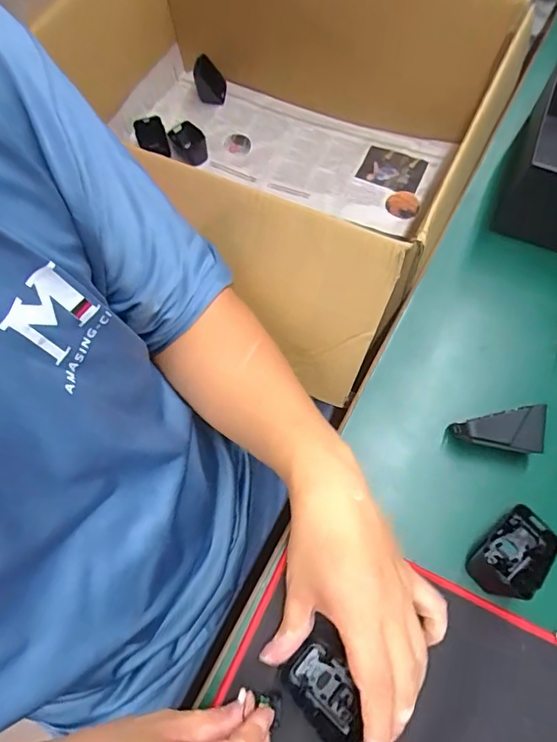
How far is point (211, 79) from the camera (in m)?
0.723
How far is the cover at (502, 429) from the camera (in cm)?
40.0
